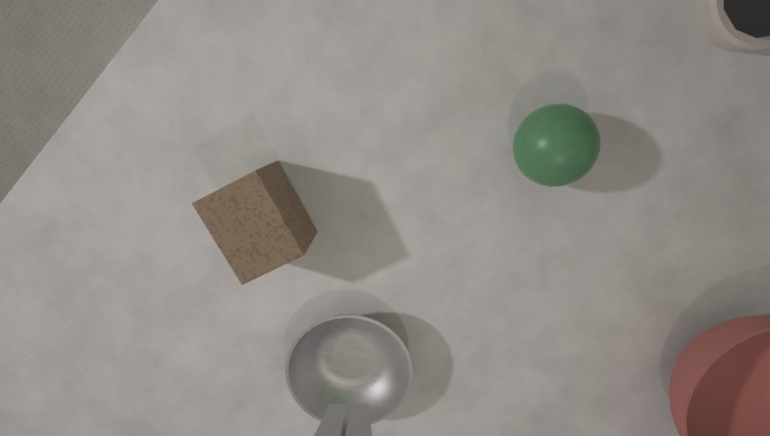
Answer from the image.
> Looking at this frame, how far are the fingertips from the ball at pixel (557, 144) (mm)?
278 millimetres
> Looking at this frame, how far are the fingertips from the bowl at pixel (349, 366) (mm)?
349 millimetres
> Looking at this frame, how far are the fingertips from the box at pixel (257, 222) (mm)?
251 millimetres
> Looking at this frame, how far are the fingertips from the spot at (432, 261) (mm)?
315 millimetres
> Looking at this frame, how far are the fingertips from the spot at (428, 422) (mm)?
394 millimetres
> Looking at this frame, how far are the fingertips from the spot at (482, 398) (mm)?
388 millimetres
